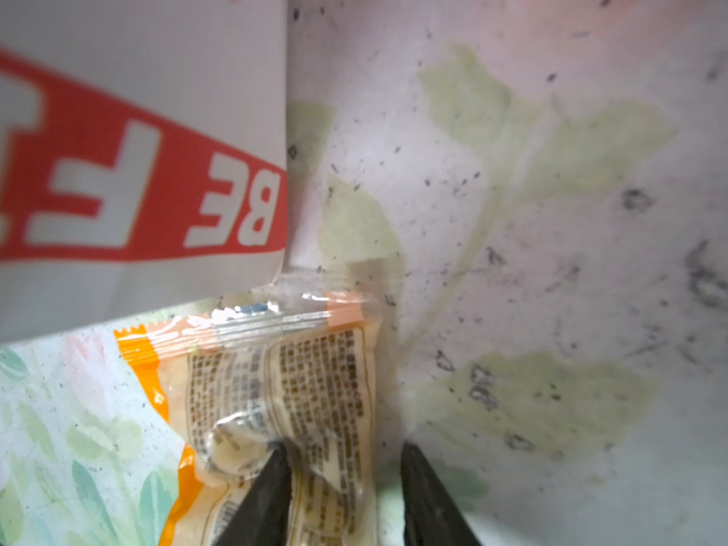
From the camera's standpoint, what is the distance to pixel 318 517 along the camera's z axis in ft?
0.279

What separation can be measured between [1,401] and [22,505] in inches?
3.00

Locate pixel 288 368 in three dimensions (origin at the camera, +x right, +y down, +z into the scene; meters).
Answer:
(-0.022, 0.026, 0.085)

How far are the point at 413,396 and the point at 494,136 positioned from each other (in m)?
0.070

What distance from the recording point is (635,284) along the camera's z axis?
74mm

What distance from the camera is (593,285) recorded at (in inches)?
2.99

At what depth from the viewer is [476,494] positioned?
0.091 meters

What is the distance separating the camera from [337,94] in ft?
0.286

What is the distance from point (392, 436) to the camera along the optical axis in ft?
0.317

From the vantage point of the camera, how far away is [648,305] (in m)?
0.073

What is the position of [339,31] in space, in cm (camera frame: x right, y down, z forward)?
(-0.7, -6.0, 8.5)

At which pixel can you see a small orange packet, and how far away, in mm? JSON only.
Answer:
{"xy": [295, 369], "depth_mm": 85}

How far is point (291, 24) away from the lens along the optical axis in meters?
0.088

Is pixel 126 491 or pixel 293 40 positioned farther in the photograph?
pixel 126 491

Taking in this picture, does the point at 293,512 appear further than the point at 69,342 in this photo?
No

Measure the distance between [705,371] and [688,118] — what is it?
0.051m

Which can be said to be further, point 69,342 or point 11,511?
point 11,511

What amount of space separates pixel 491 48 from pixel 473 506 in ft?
0.381
